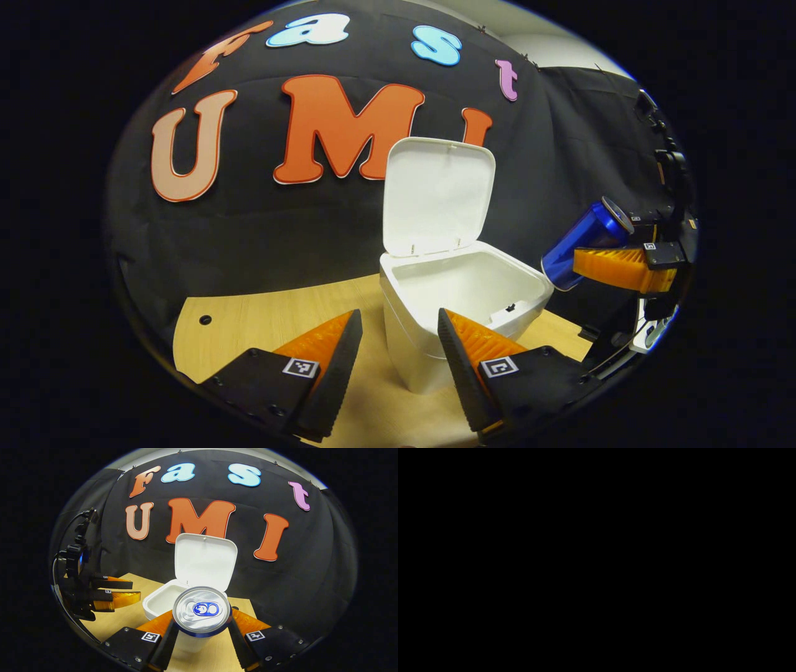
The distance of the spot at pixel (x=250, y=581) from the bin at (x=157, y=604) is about fifty-two centimetres.
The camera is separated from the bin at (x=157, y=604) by twenty-eight centimetres.
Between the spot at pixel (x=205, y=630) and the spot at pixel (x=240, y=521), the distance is fifty centimetres.
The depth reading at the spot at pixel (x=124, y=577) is seventy-eight centimetres.
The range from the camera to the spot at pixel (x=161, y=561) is sixty-seven centimetres.
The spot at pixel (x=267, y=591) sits fifty-six centimetres from the camera.
